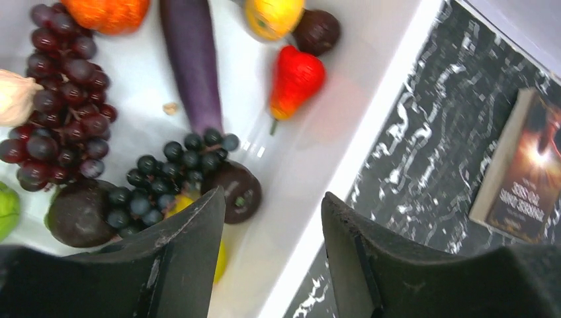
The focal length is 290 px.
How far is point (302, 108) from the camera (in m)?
0.316
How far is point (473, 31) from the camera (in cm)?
39.8
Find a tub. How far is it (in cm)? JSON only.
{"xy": [370, 112], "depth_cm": 20.9}
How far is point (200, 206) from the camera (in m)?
0.117
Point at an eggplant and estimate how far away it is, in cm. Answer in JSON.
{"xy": [192, 59], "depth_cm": 26.9}
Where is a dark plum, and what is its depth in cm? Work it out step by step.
Position in the image: (235, 192)
Edge pixels: (217, 169), (252, 215)
Size in the image = sqrt((252 - 217)**2 + (215 - 169)**2) = 58 px
Real size ~ 5.7 cm
Distance = focal length * real size / size in the image = 290 * 5.7 / 58 = 28.5 cm
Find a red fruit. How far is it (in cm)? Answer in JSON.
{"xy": [294, 75], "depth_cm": 28.5}
